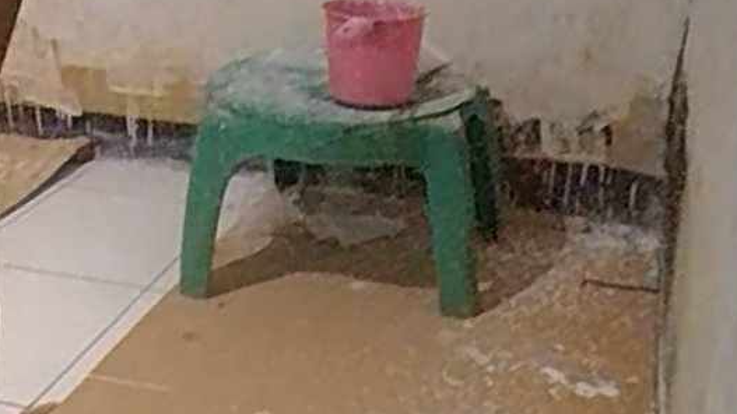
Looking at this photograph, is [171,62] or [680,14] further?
[171,62]

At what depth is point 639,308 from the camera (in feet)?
4.322

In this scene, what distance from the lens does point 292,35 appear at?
5.207 ft

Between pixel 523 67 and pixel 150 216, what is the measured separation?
0.639 m

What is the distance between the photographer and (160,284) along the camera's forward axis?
4.365 ft

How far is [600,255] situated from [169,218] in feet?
2.227

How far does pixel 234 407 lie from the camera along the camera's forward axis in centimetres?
115.2

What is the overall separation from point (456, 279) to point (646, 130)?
1.352 feet

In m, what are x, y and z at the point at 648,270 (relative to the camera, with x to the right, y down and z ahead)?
(0.371, 0.084, 1.395)

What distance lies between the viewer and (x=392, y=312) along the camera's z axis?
134.6 cm

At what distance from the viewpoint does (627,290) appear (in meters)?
1.350

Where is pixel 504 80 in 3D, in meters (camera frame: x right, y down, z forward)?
(0.202, -0.188, 1.548)

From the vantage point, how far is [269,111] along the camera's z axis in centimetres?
132.0

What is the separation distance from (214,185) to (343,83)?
21.2 cm

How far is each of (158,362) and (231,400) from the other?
0.116 m

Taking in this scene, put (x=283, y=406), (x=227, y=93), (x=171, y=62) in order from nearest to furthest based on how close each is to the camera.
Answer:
(x=283, y=406), (x=227, y=93), (x=171, y=62)

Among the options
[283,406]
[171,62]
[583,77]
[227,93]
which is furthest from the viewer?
[171,62]

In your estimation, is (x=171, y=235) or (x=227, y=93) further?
(x=171, y=235)

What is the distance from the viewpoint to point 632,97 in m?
1.568

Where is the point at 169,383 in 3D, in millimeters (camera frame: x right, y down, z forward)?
(-228, 203, 1195)

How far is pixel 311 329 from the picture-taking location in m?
1.312

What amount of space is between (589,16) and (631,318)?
47.0 centimetres

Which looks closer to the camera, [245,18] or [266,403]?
[266,403]
